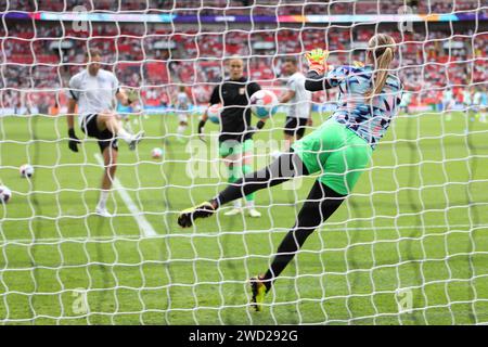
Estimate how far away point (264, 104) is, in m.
6.848
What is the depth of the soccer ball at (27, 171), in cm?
1114.5
